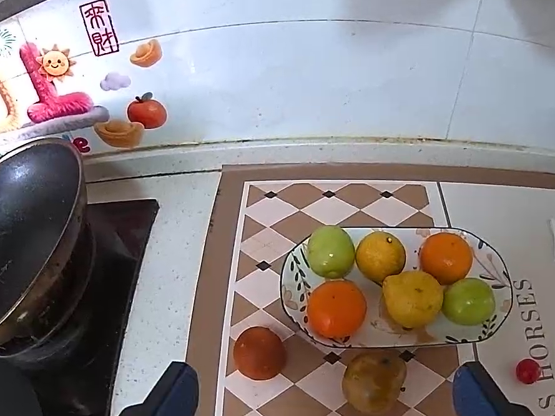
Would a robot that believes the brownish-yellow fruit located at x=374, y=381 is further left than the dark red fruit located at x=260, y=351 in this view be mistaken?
Yes.
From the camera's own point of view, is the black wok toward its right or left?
Left.
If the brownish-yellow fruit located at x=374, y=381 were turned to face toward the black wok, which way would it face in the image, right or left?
Left.
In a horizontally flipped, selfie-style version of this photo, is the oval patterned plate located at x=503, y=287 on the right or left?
Left.
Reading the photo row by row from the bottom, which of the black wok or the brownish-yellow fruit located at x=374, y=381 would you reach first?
The brownish-yellow fruit.
